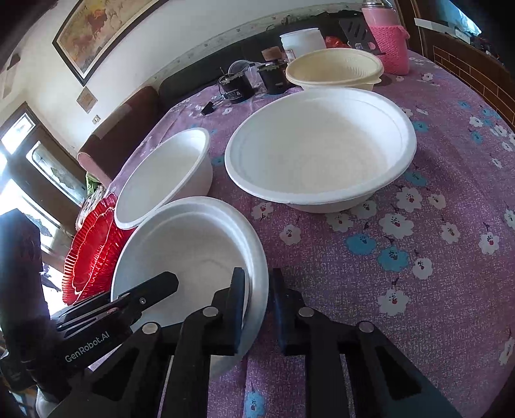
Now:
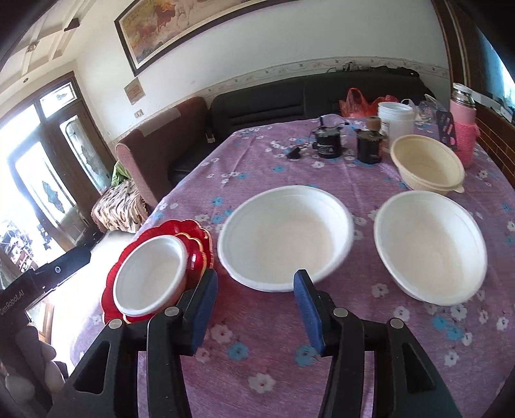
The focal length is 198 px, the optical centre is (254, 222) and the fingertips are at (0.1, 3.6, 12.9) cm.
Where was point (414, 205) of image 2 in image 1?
[298, 108]
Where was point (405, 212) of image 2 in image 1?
[285, 118]
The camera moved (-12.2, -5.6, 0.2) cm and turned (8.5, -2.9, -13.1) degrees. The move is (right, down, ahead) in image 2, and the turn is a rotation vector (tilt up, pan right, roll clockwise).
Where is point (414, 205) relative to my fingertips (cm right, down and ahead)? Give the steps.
Match in image 1: (298, 108)
Lens distortion: too large to triangulate
Depth by eye ≈ 18.6 cm
Right of the camera ≈ 20.0 cm
Down from the camera ≈ -2.0 cm
Offset = (right, down, depth) - fingertips = (20.0, -2.0, 18.6) - (0.1, 3.6, 12.9) = (19.9, -5.6, 5.7) cm
Between the fingers? no
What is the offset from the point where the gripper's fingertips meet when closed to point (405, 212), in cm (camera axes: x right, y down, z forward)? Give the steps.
Match in image 1: (285, 118)
Lens distortion: too large to triangulate
Depth by eye ≈ 18.8 cm
Right of the camera ≈ 18.3 cm
Down from the camera ≈ -1.2 cm
Offset = (right, down, depth) - fingertips = (18.3, -1.2, 18.8) - (0.1, 3.6, 12.9) = (18.2, -4.8, 5.9) cm
Between the fingers? no
